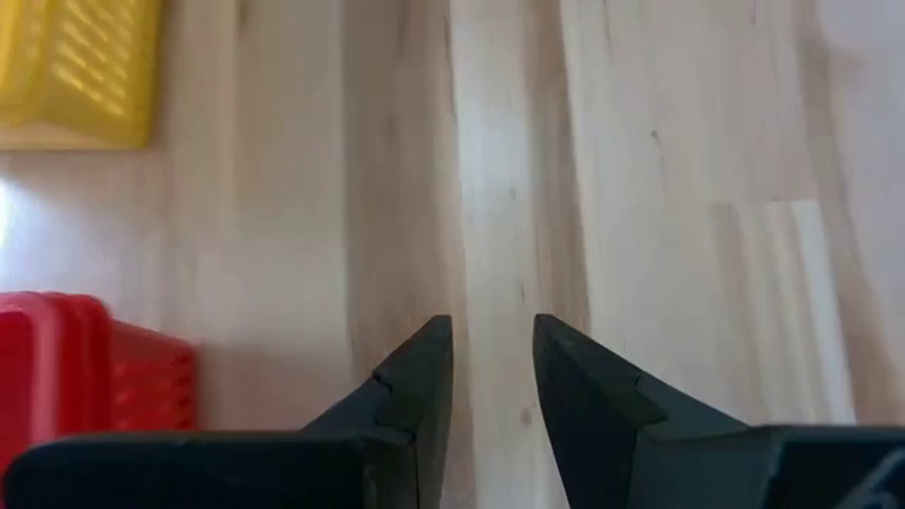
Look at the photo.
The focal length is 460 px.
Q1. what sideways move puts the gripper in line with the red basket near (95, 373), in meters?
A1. left by 0.098

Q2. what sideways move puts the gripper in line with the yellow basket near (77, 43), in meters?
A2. left by 0.132

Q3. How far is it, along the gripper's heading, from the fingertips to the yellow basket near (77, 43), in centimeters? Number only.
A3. 6.3

